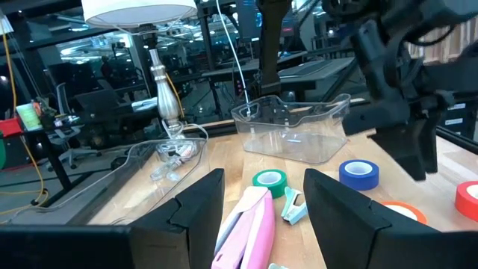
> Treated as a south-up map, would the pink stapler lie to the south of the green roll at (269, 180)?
no
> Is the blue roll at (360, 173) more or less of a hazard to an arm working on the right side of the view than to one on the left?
more
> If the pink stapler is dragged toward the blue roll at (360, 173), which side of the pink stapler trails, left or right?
left
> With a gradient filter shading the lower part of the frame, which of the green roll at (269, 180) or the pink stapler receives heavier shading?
the pink stapler
